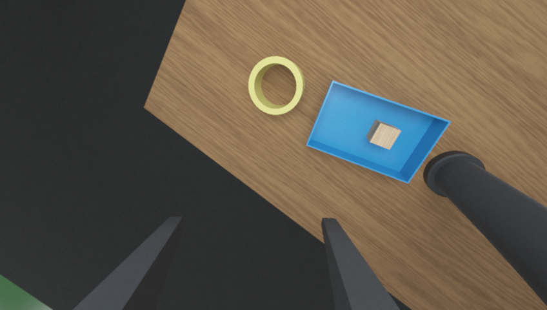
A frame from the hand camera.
Prompt: What's the distance to the cube @ (x=382, y=134) from the camera position (centimeters)? A rough figure will do. Spell it out.
Response: thirty-six centimetres

Prompt: please estimate depth for the point at (x=417, y=235)
(Unit: centimeters) A rough figure will do. Spell it out.
Response: forty-five centimetres

Prompt: distance camera the tray @ (x=357, y=121)
(Unit: centimeters) A rough figure will do. Spell it out.
Response: thirty-nine centimetres

Prompt: Could you estimate how much farther the point at (x=99, y=134) is from the camera than the point at (x=220, y=50) (centimeters)? A rough figure will do. Spell it out.
Response: one hundred nineteen centimetres

Prompt: From where the camera sits, does the point at (x=167, y=140) lie nearer than the point at (x=322, y=61)? Yes or no?
Response: no

Prompt: What's the depth to the point at (x=509, y=8) (centimeters)? A rough figure will do. Spell it out.
Response: thirty centimetres

